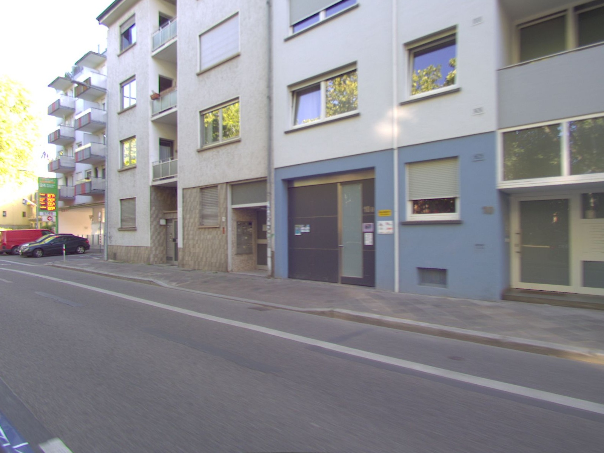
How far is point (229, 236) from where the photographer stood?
13179mm

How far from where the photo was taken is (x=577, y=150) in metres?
6.95

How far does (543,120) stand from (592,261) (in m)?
2.91

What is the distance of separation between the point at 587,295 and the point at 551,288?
601 mm

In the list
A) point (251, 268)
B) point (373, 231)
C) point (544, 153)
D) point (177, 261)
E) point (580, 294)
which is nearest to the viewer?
point (544, 153)

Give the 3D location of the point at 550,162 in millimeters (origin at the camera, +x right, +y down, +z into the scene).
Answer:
(4602, -1145, 7159)

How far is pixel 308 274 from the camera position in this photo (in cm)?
1115

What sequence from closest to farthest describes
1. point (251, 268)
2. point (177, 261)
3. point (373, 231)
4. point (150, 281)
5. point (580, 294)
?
point (580, 294)
point (373, 231)
point (150, 281)
point (251, 268)
point (177, 261)

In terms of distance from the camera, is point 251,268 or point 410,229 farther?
point 251,268

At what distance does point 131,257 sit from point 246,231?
739cm

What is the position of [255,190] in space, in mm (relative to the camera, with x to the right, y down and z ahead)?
(-1548, -1174, 12451)

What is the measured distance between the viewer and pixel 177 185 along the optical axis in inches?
593

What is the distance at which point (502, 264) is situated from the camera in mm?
7700

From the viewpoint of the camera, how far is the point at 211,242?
13.7 m

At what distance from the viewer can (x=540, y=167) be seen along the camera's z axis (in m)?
7.29

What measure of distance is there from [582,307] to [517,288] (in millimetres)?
1539

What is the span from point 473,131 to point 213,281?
846cm

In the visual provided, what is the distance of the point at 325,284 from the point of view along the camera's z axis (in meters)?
10.5

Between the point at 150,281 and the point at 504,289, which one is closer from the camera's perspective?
the point at 504,289

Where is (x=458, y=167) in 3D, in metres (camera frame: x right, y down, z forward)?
(3.36, -1.23, 8.22)

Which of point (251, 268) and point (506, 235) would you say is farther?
point (251, 268)

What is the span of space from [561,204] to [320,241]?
5701mm

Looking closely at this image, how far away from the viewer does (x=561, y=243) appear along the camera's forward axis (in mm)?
8002
